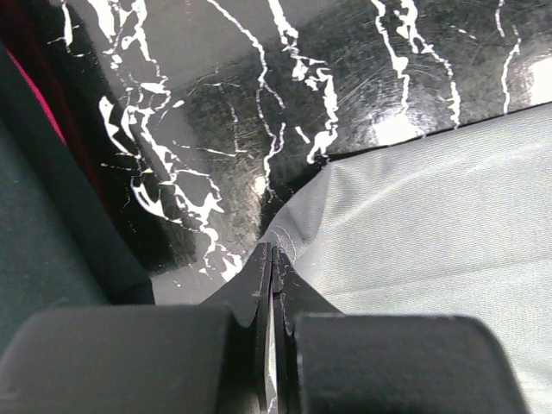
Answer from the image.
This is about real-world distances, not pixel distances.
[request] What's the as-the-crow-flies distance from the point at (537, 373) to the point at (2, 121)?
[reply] About 34.2 centimetres
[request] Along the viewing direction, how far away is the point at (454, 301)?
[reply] About 21.2 centimetres
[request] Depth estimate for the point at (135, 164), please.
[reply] About 20.8 centimetres
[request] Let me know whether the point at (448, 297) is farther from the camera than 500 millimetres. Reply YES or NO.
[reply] NO
